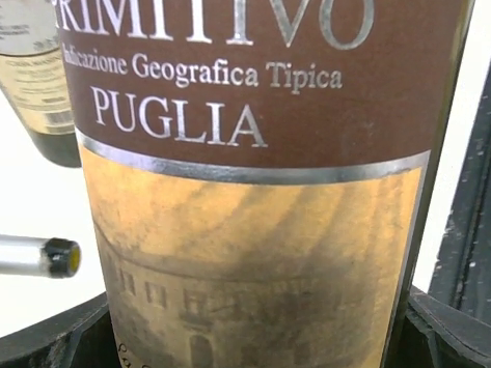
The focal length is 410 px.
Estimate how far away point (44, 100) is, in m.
0.290
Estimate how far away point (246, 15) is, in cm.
4.9
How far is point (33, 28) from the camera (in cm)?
24.2
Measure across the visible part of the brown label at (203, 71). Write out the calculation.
Real size ~ 6.0 cm
Endpoints: (66, 71), (449, 71)
Size in pixels = 449 - 66 = 383 px
